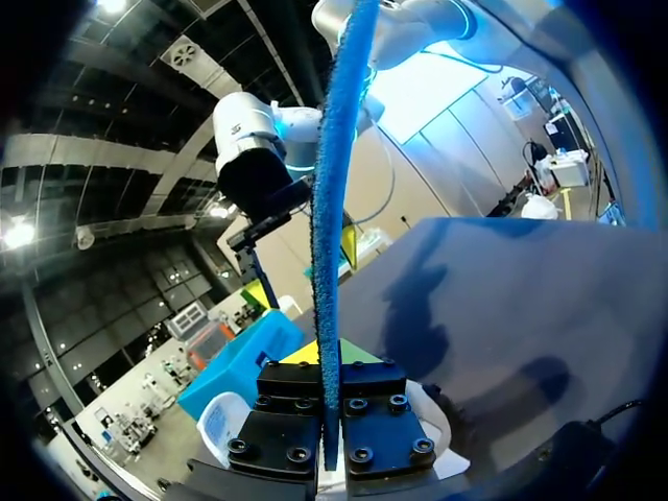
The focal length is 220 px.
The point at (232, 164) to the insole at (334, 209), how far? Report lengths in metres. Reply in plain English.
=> As the crow flies, the point at (232, 164) to the insole at (334, 209) is 0.169 meters.
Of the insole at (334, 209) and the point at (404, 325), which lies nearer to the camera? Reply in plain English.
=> Of the insole at (334, 209) and the point at (404, 325), the shallower in depth is the insole at (334, 209).
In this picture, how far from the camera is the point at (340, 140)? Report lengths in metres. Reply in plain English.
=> Relative to the camera, the point at (340, 140) sits at a depth of 0.047 meters.
